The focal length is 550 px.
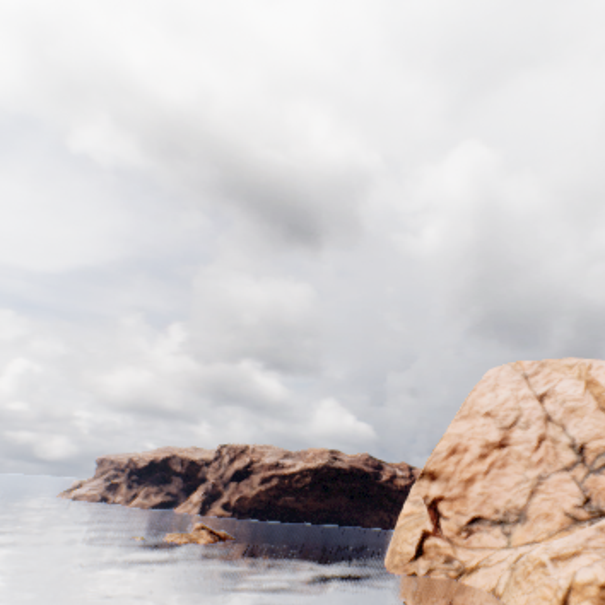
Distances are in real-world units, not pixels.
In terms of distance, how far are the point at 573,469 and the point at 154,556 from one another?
4697cm

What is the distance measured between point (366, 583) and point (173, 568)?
17704 mm

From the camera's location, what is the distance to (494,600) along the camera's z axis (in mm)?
40807

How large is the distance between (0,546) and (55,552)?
672 cm

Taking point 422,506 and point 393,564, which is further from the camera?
point 422,506

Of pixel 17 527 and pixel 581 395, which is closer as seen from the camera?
pixel 581 395

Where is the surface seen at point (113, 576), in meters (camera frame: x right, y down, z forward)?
(-14.70, 22.37, 45.07)

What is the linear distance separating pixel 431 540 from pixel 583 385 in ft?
93.2

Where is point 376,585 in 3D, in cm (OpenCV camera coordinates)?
(669, 2528, 4559)

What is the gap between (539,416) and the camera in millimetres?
65292

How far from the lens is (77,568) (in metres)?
48.4

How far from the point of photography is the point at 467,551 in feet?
182

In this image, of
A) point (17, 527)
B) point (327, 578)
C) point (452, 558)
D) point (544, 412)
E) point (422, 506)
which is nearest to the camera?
point (327, 578)

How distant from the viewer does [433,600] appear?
40.0m

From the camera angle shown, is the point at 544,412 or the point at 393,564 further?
the point at 544,412

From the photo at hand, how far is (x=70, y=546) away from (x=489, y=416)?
51.3 meters

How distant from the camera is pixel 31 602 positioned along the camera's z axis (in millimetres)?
35861

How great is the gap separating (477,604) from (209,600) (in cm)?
2036

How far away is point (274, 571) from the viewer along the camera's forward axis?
50.6 meters

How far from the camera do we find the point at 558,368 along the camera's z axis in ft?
228

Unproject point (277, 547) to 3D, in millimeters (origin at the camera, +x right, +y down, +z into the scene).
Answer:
(-2791, 31953, 68881)

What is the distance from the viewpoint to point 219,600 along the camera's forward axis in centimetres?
3774

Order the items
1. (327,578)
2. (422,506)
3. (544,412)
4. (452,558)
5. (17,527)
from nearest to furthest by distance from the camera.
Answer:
(327,578)
(452,558)
(422,506)
(544,412)
(17,527)
